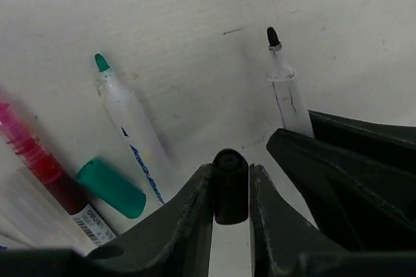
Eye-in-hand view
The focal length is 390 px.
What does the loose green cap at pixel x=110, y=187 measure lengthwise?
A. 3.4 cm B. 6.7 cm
A

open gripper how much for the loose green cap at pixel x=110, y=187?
1.3 cm

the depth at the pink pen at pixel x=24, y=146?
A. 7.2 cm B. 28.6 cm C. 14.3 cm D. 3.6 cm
C

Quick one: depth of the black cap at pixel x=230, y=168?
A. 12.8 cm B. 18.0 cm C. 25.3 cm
A

